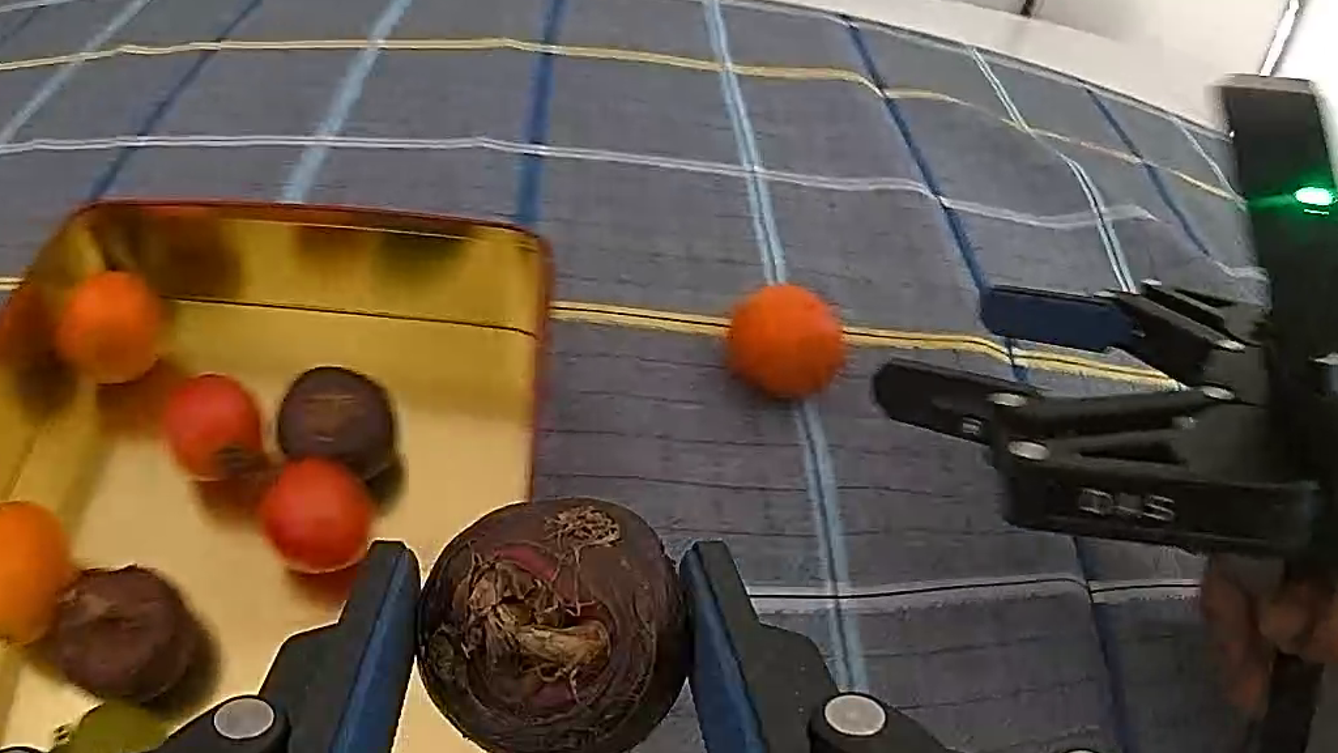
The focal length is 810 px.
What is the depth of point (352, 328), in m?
0.29
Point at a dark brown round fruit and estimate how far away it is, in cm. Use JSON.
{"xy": [552, 612], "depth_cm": 10.0}
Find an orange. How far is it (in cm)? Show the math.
Location: (784, 328)
Edge pixels: (734, 308), (835, 372)
Span in pixels = √((835 − 734)² + (372 − 308)²) = 120 px
True span ≈ 4.1 cm
Distance from the camera = focal length × true span ÷ span in pixels = 810 × 4.1 ÷ 120 = 27.7 cm
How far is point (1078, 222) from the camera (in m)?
0.36
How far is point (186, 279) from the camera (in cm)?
28.0
